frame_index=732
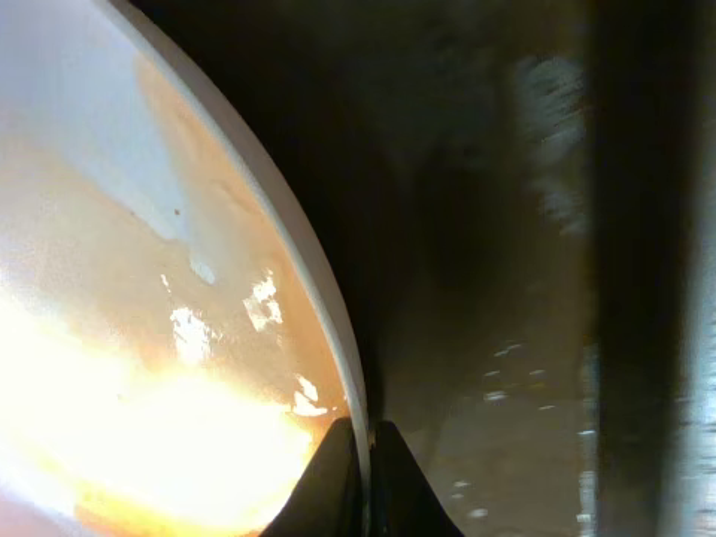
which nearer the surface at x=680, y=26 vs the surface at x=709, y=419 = surface at x=680, y=26
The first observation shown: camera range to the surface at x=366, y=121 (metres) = 0.077
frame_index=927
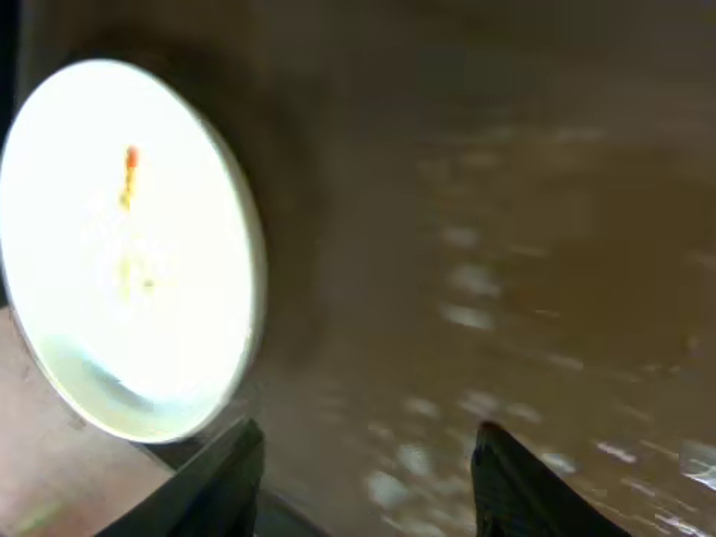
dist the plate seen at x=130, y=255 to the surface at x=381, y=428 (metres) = 0.162
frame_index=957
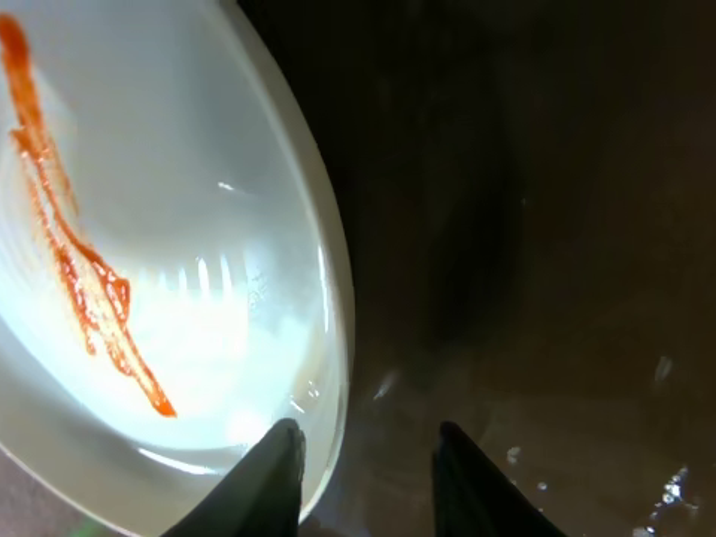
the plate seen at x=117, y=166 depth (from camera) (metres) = 0.118
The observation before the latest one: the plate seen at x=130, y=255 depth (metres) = 0.261
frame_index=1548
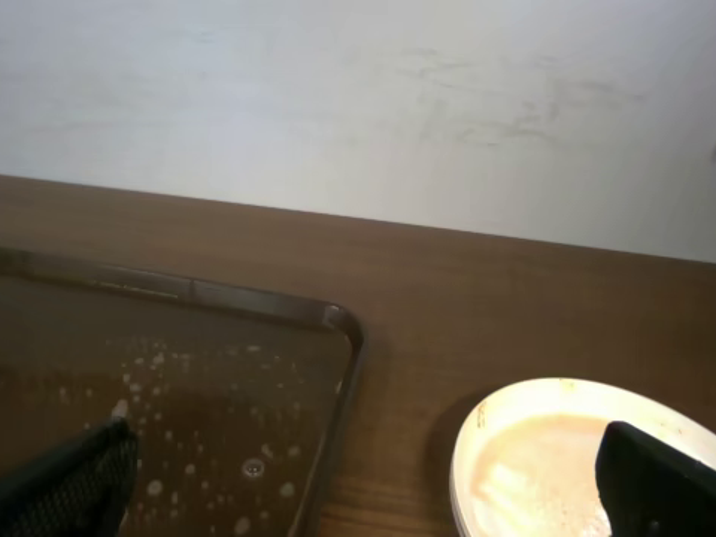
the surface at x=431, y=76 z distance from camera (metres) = 0.543
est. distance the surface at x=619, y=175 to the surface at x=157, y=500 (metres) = 0.572
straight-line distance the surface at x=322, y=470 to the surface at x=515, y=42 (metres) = 0.471
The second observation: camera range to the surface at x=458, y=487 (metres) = 0.194
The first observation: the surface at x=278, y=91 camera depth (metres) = 0.079
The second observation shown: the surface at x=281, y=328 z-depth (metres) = 0.224
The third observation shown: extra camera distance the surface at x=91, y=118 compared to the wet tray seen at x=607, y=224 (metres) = 0.034
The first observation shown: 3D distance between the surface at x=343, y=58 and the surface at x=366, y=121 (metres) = 0.010
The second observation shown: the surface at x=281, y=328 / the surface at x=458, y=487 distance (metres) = 0.101
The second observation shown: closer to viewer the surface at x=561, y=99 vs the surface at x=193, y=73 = surface at x=561, y=99
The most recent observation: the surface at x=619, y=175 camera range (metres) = 0.569
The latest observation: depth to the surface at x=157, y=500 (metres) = 0.264
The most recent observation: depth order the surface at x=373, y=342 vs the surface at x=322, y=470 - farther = surface at x=373, y=342
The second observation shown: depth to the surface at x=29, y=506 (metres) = 0.371
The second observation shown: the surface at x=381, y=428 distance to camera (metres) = 0.207
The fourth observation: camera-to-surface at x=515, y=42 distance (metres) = 0.517
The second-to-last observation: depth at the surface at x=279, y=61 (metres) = 0.094
